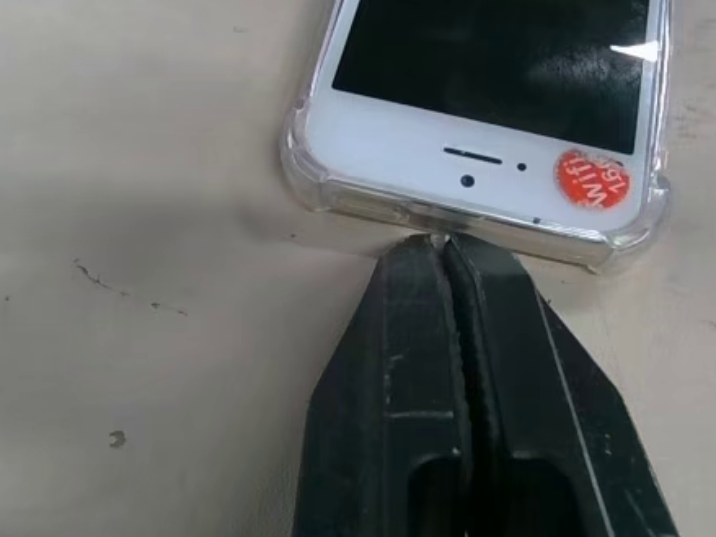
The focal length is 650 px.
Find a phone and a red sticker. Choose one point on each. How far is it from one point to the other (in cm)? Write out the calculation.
Phone: at (486, 90), depth ≈ 11.0 cm
Red sticker: at (596, 180), depth ≈ 10.4 cm
Gap in the image plane ≈ 2.3 cm
Depth gap = 11.0 − 10.4 = 0.6 cm
Straight-line distance = √(gap in the image plane² + depth gap²) = √(2.3² + 0.6²) = 2.4 cm
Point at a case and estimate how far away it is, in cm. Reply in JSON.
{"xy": [323, 188], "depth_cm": 10.4}
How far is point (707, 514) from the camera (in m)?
0.085
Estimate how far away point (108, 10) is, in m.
0.123
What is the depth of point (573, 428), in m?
0.060
